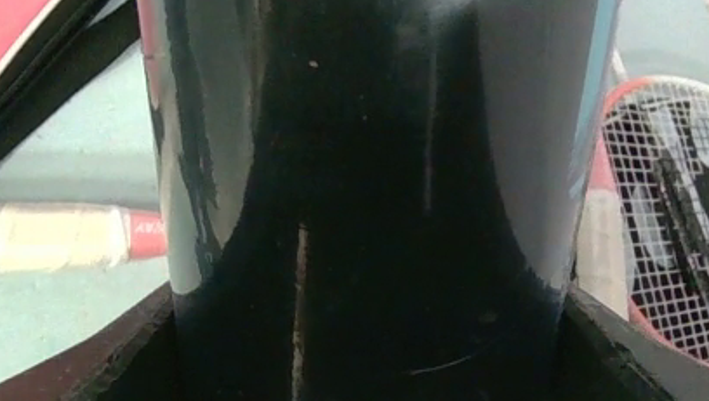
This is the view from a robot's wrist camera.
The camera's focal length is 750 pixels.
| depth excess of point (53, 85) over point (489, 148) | 8.8 inches. |
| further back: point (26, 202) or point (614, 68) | Point (614, 68). |
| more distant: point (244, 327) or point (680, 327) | Point (680, 327). |
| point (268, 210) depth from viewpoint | 3.7 inches. |
